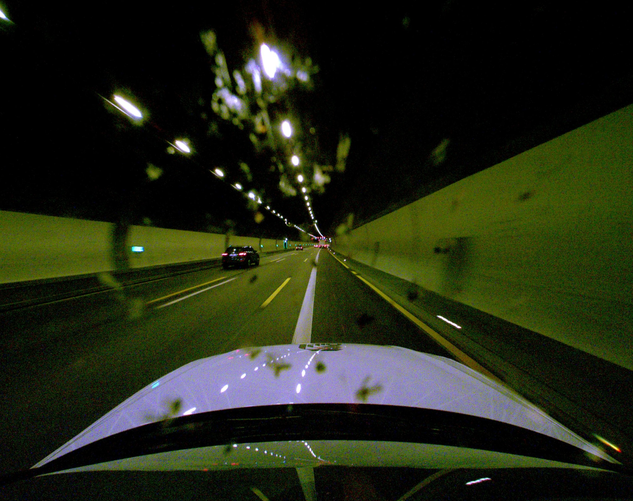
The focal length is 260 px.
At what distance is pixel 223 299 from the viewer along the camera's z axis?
25.1ft

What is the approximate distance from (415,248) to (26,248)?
16921 millimetres

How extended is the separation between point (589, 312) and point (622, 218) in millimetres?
1228

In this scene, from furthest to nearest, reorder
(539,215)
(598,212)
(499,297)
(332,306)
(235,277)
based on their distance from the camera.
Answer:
(235,277) > (332,306) > (499,297) > (539,215) > (598,212)

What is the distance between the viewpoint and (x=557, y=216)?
4054 millimetres

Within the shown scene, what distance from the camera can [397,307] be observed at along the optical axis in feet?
21.1

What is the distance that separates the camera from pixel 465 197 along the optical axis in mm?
6437

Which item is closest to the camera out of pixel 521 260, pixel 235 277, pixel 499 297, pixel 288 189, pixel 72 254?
pixel 521 260

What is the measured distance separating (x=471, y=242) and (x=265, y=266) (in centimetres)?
1545

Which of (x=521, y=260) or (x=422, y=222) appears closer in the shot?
(x=521, y=260)

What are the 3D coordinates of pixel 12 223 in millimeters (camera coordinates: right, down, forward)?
(-12872, -1123, 11108)

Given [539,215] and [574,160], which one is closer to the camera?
[574,160]

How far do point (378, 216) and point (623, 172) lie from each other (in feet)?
40.3

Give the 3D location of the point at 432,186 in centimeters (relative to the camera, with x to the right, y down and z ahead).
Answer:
(353, -193, 793)

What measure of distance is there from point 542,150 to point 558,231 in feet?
4.20

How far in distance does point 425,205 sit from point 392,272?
4.44m

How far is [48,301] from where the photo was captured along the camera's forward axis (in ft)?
24.2

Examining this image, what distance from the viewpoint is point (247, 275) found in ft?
44.4

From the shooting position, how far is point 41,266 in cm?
1232

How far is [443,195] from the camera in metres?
7.42

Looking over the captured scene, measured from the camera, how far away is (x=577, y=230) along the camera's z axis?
147 inches

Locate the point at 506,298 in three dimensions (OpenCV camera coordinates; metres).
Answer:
(3.57, 0.89, 4.93)

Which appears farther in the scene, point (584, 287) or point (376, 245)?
point (376, 245)
